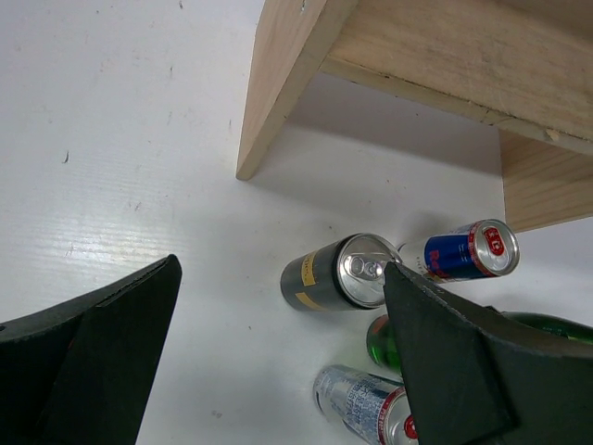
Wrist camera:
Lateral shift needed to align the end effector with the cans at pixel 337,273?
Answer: It's 1.4 inches to the right.
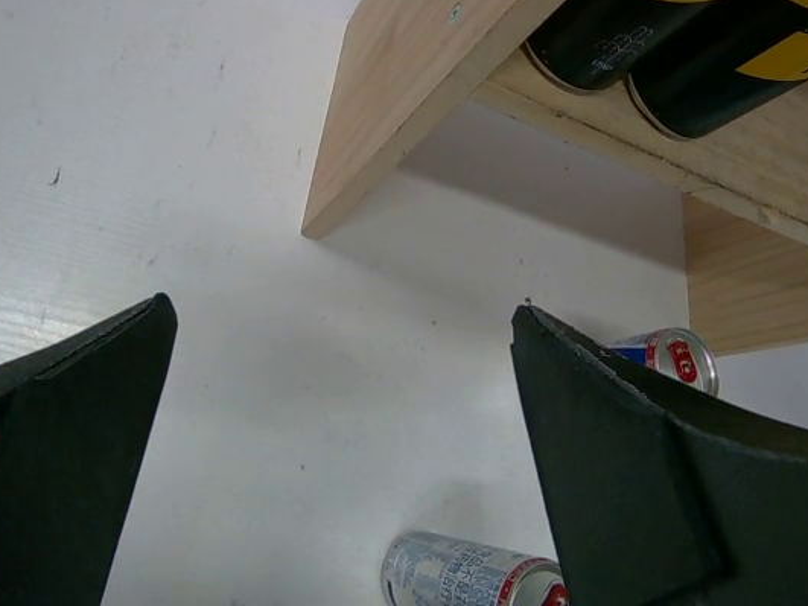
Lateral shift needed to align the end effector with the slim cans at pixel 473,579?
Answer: It's 2.4 inches to the right.
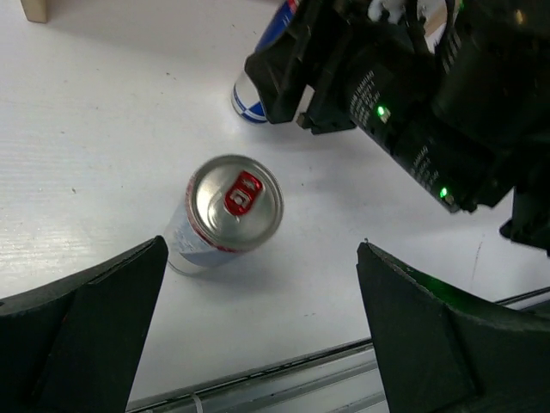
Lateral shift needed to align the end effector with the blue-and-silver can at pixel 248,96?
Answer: It's 0.8 inches to the left.
